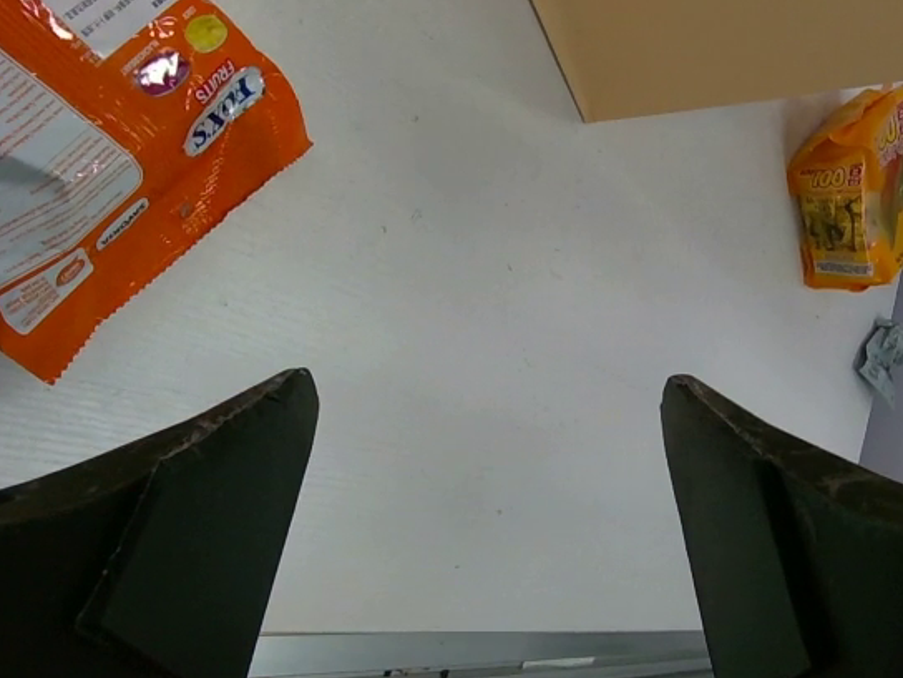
State the distance between the gripper fingertips and the orange-yellow pouch at <143, 118>.
A) 15 centimeters
B) 56 centimeters
C) 29 centimeters
A) 15 centimeters
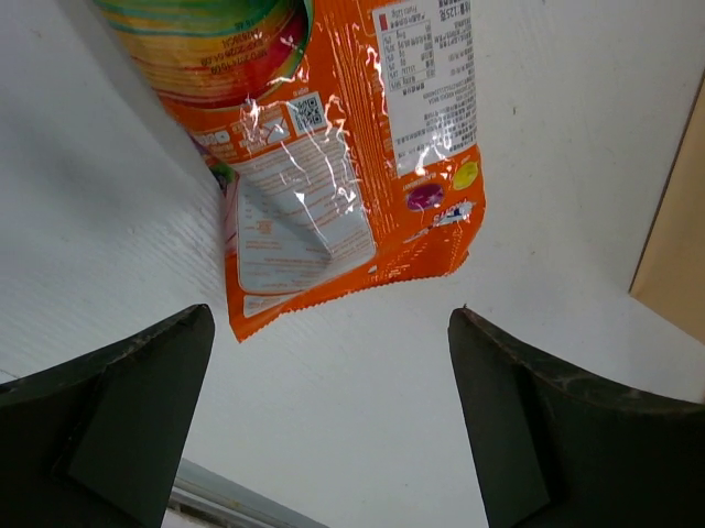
State the distance between the gripper fingertips and the packet at <326, 110>.
A) 4 centimeters
B) 2 centimeters
C) 14 centimeters
D) 7 centimeters
D) 7 centimeters
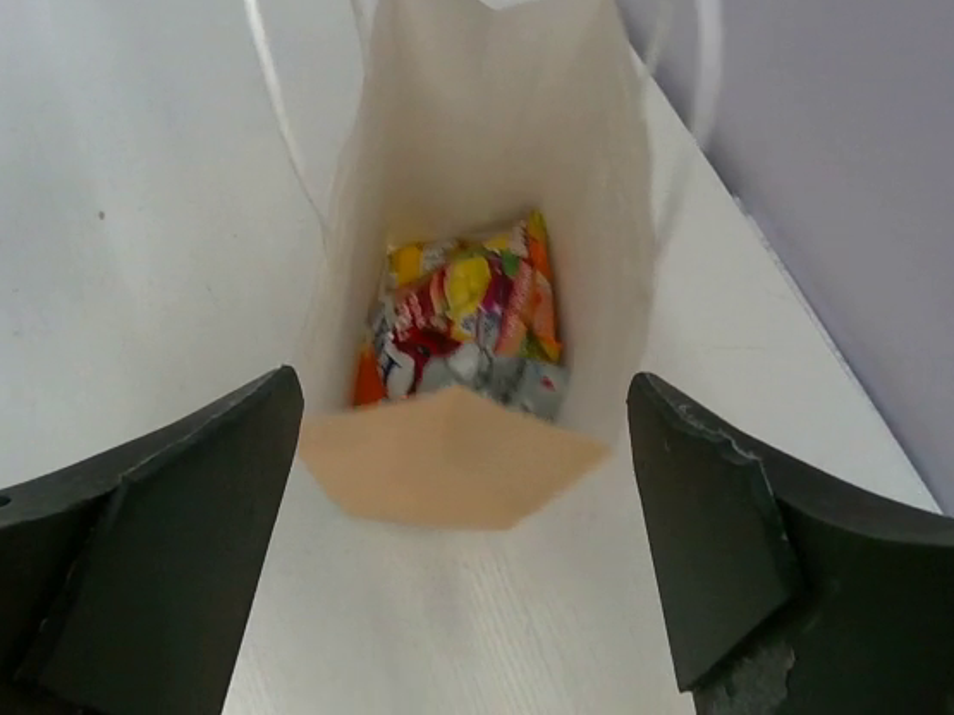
State the distance between the gripper fingertips and the bag at <497, 114>.
A) 24 centimeters
B) 16 centimeters
C) 11 centimeters
A) 24 centimeters
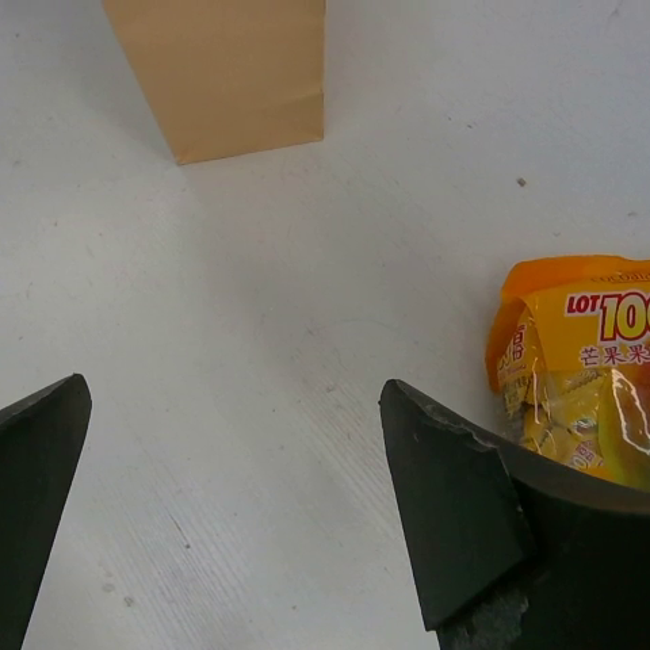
State the distance between the gripper fingertips and the yellow packet at <588, 344>.
A) 22 centimeters
B) 101 centimeters
C) 47 centimeters
A) 22 centimeters
